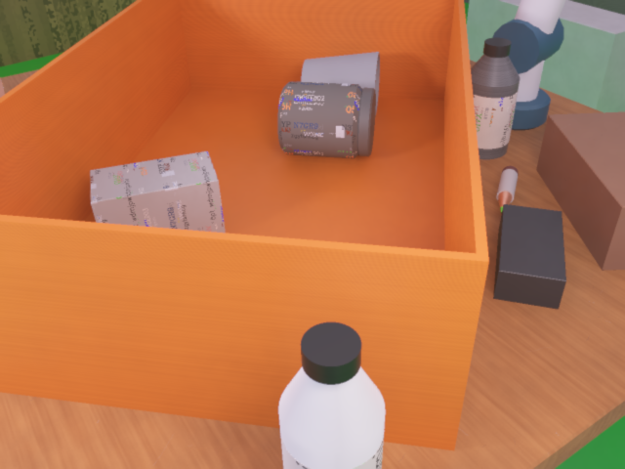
- Depth of the jar near 326,119 from the viewer?
- 71.4 cm.
- What distance separates the marker near 507,186 from the camera?
- 68.1 cm.
- depth of the surface at 586,442
- 46.4 cm.
